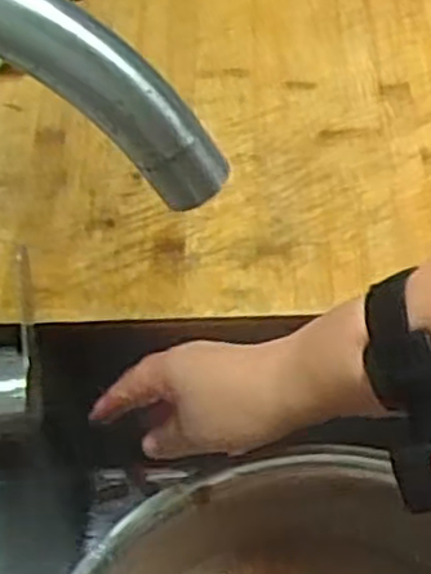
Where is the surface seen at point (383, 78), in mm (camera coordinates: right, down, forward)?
(121, -150, 626)

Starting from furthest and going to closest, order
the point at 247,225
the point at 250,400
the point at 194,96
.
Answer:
the point at 194,96, the point at 247,225, the point at 250,400

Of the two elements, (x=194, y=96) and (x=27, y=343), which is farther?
(x=194, y=96)

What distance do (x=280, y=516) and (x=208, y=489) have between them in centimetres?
6.4

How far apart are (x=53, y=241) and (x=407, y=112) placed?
10.02 inches

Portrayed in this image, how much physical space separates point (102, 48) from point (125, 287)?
306 mm

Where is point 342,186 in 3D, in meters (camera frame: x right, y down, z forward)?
(0.082, -0.065, 0.569)

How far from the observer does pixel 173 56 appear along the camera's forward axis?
0.649 m

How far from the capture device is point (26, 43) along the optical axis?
0.757 feet

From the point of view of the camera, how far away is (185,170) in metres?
0.253

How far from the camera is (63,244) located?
56.1 cm

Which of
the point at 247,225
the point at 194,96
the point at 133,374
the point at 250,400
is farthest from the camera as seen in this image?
the point at 194,96

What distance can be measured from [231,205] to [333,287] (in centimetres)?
8.7

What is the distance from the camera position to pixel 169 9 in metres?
0.687

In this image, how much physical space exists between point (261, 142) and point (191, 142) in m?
0.353

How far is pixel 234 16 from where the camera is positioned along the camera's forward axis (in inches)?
26.93

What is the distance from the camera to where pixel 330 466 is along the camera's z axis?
21.47 inches

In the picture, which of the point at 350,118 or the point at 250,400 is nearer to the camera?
the point at 250,400

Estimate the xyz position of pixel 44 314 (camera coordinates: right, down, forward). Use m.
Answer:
(-0.101, 0.016, 0.529)

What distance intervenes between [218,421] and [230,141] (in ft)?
0.720

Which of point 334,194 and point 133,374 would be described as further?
point 334,194

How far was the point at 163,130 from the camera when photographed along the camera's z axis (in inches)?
9.64

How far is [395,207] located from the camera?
21.83 inches
